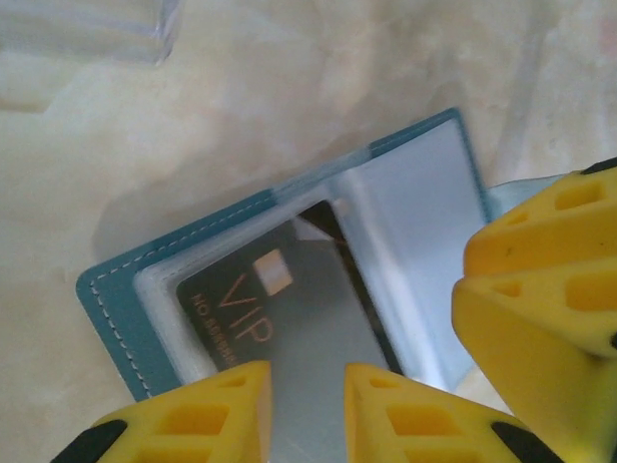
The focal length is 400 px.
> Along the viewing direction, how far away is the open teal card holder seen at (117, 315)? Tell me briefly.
9.5 cm from the camera.
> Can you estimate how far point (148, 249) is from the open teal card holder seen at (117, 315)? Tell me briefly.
Around 1.8 cm.
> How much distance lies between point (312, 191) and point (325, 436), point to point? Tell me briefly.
They're about 7.4 cm apart.
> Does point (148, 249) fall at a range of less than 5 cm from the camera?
No
